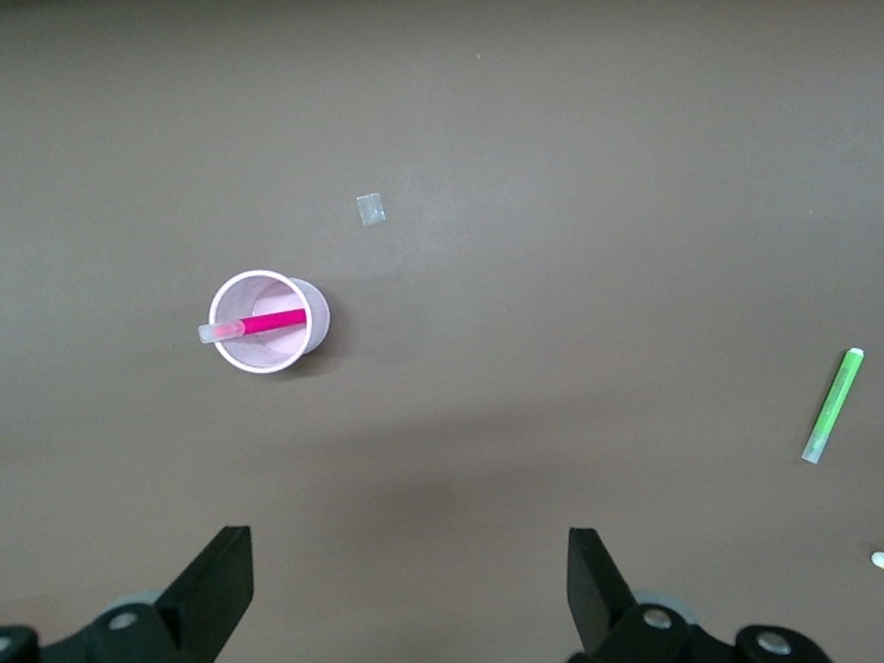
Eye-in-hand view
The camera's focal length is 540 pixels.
How far should you strafe to line up with the pink cup seen at 316,332? -> 113 millimetres to the left
Find the gripper displacement, left-right and up-down in the camera view, that aligns it with the small pale scrap seen at 369,209. -> 68 millimetres to the left, then 158 millimetres up
What tool-frame translation puts the tip on the pink marker seen at 270,322? -> 156 millimetres to the left, then 46 millimetres up, then 342 millimetres forward
As viewed from the wrist camera, by how much is the pink cup seen at 316,332 above or below the gripper's line? -> 37 millimetres up
